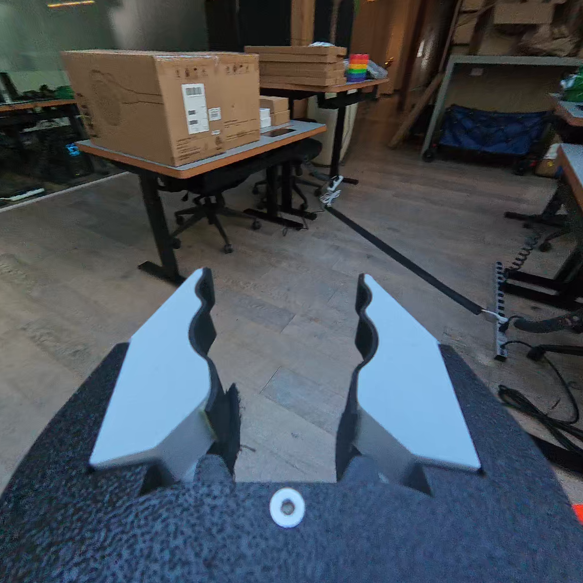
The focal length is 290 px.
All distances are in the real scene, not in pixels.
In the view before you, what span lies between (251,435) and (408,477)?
3.645 feet

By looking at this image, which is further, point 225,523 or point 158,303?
point 158,303

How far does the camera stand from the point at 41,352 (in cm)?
131.1

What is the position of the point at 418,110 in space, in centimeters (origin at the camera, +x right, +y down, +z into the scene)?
(170.5, -242.1, 413.0)

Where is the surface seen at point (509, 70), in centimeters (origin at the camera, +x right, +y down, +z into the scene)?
(256.2, -257.7, 365.9)

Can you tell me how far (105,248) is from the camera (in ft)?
6.720

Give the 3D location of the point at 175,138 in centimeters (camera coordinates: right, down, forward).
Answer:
(-43.5, -56.2, 110.7)

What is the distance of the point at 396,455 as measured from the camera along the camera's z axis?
0.063 m

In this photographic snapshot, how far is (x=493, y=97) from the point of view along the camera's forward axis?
3.838 meters

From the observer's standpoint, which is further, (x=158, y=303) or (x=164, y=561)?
(x=158, y=303)

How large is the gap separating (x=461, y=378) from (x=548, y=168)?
4.707 meters

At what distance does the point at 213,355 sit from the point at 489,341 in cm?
134.3

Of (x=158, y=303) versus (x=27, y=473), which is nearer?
(x=27, y=473)

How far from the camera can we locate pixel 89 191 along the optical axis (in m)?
2.898

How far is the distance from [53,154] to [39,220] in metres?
0.949

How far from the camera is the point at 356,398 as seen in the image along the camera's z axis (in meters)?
0.073

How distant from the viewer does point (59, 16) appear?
8.383ft

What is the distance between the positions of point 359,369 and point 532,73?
5.100 meters

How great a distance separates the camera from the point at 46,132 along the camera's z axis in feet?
9.084

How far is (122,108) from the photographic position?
3.803 feet

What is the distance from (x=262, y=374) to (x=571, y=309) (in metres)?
1.741
